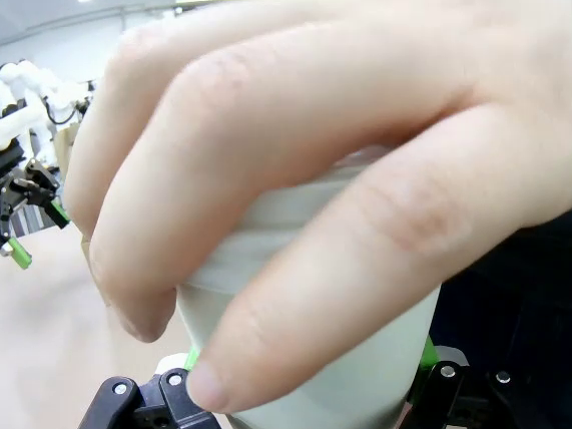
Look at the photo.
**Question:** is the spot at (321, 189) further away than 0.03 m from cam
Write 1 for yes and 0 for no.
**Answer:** 1

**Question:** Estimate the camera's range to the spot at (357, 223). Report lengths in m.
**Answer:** around 0.052 m

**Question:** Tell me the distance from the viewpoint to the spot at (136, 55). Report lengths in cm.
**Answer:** around 6.4 cm

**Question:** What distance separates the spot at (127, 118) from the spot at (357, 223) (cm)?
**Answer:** around 5.0 cm

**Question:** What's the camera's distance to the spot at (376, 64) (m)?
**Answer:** around 0.053 m

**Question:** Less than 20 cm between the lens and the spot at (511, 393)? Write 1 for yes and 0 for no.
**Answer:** 1

